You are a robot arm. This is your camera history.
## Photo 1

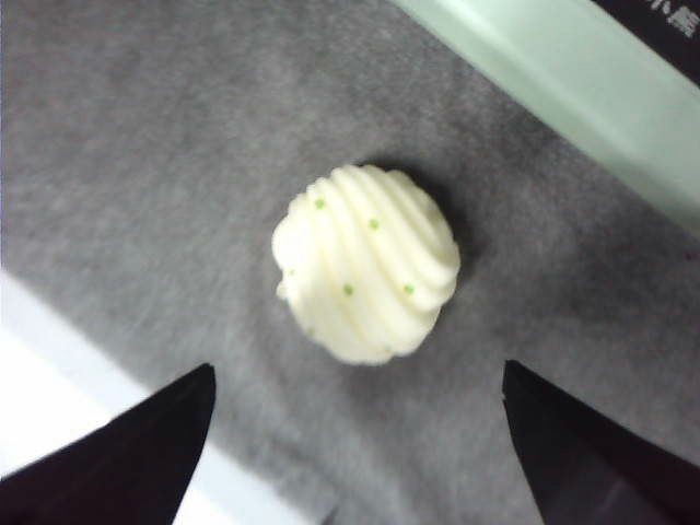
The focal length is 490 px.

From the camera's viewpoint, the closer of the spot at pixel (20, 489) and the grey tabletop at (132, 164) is the spot at pixel (20, 489).
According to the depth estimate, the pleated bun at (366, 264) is 0.132 m from the camera.
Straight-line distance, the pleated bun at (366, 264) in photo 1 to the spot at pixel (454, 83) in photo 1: 0.065 m.
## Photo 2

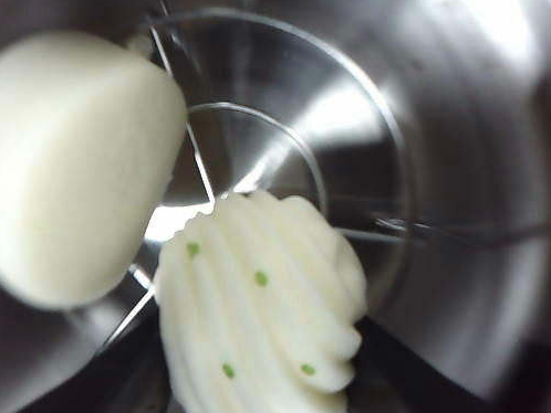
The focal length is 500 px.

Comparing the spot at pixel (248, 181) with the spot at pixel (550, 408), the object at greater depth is the spot at pixel (248, 181).
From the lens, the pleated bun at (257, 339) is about 0.093 m away.
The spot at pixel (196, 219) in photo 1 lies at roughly 0.167 m from the camera.
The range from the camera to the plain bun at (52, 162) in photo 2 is 0.093 m.
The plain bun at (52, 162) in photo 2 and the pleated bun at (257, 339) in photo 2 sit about 0.051 m from each other.
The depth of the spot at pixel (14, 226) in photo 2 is 0.097 m.
